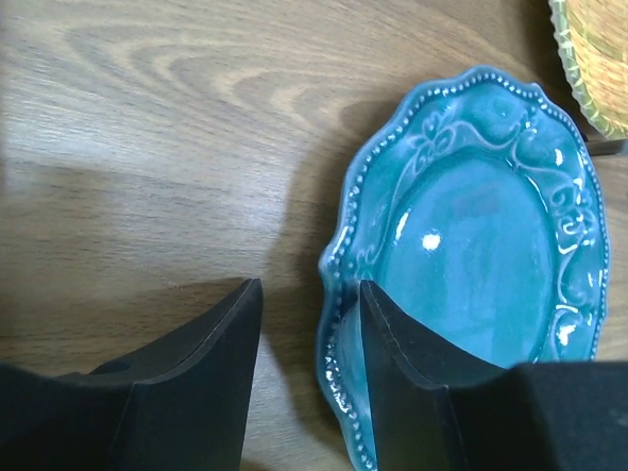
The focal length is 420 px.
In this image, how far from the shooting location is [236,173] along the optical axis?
149mm

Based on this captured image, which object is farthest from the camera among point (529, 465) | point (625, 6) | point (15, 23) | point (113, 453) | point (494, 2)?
point (625, 6)

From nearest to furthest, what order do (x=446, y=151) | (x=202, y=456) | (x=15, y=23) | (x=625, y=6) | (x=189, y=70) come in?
1. (x=202, y=456)
2. (x=15, y=23)
3. (x=189, y=70)
4. (x=446, y=151)
5. (x=625, y=6)

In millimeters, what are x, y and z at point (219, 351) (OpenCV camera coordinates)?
(-20, 25, 89)

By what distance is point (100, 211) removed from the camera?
0.419 ft

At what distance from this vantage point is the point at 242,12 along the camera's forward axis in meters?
0.15

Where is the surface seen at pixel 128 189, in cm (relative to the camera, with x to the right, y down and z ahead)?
(-5.8, -1.4, 13.1)

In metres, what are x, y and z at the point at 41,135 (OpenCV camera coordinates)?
(-0.077, -0.028, 0.119)

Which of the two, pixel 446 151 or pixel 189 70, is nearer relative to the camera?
pixel 189 70

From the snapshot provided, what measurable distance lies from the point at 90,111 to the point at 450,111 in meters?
0.13

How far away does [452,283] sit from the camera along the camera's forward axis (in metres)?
0.19

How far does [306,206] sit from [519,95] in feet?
0.35

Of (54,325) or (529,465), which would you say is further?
(54,325)

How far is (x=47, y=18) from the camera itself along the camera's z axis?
0.389ft

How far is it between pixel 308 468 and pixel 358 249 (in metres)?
0.10

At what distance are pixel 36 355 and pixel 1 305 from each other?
1.7cm

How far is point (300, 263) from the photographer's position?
0.16 metres

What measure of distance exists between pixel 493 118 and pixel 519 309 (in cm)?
9.5

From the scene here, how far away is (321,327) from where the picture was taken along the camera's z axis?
0.497ft

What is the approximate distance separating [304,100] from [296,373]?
0.11 meters

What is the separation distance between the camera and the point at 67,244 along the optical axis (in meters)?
0.12

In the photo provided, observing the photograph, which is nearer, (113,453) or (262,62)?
(113,453)

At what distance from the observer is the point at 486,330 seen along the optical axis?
19.6 cm
